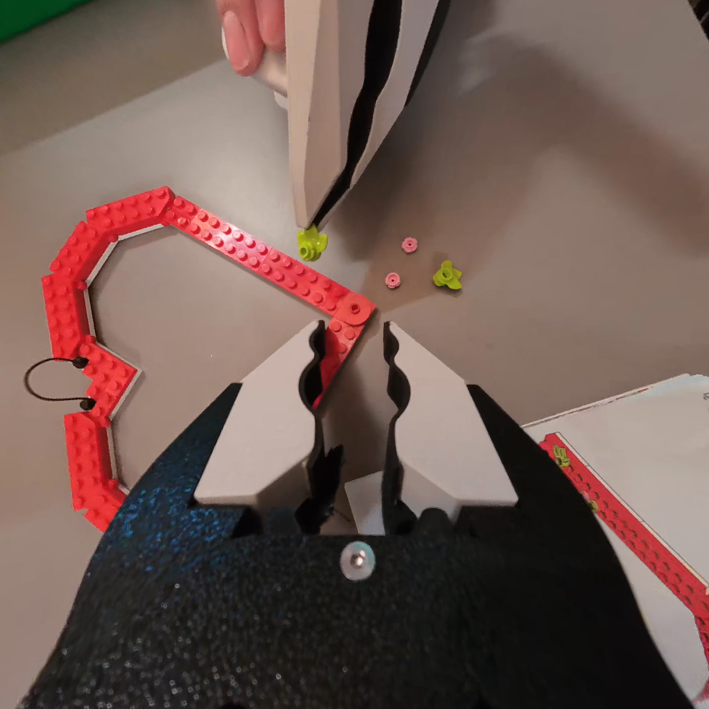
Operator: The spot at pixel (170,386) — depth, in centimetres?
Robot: Roughly 16.2 centimetres.
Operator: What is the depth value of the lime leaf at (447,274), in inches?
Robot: The depth is 5.9 inches.
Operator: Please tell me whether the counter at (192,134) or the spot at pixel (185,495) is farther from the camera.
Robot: The more distant is the counter at (192,134).
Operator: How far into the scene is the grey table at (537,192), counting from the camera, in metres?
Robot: The grey table at (537,192) sits about 0.156 metres away.
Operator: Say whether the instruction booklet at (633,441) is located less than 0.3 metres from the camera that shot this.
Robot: Yep
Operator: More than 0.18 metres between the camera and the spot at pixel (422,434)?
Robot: Nope
